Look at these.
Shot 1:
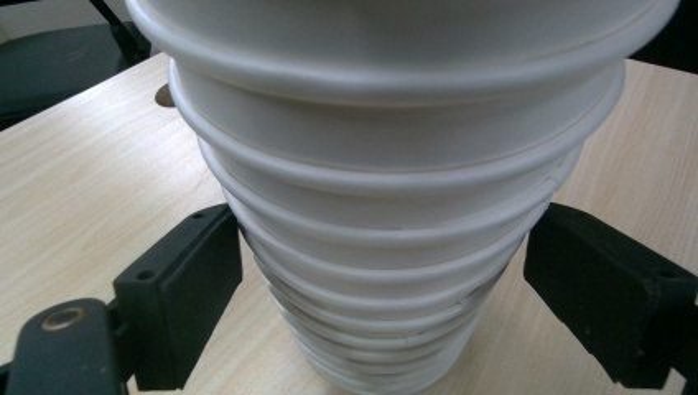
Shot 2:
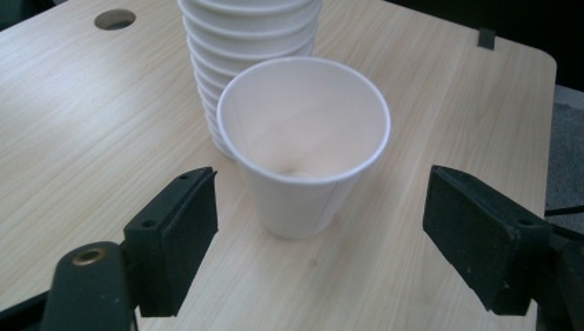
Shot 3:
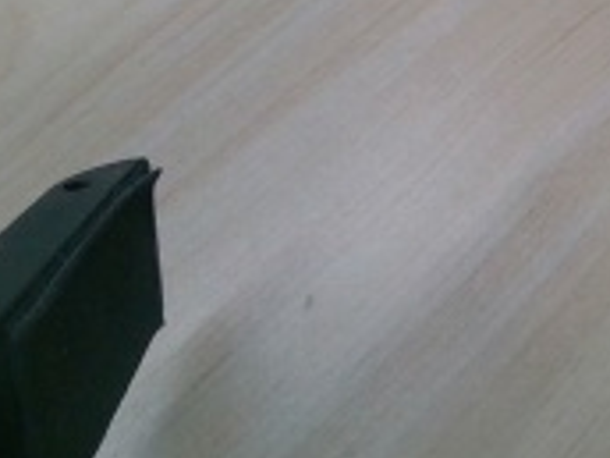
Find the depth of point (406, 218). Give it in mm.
140
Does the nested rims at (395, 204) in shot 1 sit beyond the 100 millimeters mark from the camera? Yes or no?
no
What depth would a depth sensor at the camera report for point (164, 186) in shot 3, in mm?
143
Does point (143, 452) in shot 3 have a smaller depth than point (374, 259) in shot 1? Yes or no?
no
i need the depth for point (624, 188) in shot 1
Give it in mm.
220
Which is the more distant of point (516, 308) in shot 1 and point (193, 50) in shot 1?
point (516, 308) in shot 1
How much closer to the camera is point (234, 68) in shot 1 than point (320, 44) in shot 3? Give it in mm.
114
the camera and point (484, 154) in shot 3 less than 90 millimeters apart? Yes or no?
no
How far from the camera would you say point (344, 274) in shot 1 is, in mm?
67
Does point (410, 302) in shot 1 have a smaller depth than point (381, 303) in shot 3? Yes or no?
yes
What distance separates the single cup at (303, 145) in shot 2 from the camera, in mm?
230
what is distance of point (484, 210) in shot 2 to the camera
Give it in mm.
72
